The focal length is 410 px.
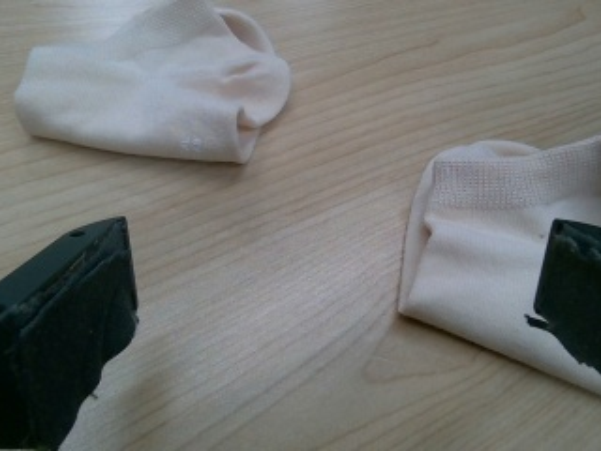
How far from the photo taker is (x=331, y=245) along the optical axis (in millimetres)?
140

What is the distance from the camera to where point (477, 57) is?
0.227 metres

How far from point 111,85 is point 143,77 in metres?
0.013

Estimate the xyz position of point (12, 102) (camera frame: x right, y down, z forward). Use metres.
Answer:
(-0.114, -0.049, 0.158)

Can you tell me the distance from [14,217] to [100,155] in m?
0.036

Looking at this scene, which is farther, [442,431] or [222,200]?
[222,200]

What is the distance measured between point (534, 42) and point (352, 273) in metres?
0.209

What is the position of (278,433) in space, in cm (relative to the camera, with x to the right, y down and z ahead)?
(-0.6, 5.3, 10.4)

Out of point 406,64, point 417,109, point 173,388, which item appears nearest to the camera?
point 173,388

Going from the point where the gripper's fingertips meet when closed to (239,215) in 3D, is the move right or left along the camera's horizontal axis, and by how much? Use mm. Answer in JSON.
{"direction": "left", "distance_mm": 29}

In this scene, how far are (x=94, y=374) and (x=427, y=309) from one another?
0.091m

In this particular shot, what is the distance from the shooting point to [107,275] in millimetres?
75

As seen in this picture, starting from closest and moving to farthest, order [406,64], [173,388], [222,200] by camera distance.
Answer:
1. [173,388]
2. [222,200]
3. [406,64]

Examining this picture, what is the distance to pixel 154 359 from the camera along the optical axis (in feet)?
0.362

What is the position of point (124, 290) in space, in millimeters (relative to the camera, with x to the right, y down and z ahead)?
(-36, 13, 82)

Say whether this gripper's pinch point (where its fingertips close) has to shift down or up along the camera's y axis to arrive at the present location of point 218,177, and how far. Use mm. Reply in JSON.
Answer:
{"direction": "up", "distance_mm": 25}

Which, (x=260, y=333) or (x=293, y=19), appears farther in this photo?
(x=293, y=19)

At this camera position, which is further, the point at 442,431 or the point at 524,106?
the point at 524,106

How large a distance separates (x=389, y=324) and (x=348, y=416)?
0.031 metres

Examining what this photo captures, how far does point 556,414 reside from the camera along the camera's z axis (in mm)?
117

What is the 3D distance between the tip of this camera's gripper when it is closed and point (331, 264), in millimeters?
23

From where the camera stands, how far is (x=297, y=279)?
0.430 feet

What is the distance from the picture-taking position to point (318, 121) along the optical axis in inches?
6.96

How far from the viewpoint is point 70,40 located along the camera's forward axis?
0.610 feet

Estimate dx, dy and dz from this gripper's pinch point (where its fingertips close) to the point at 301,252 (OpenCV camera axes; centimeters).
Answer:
(-0.7, 0.2, 2.3)

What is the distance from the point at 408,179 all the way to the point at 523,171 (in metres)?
0.042

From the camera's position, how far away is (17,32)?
0.184m
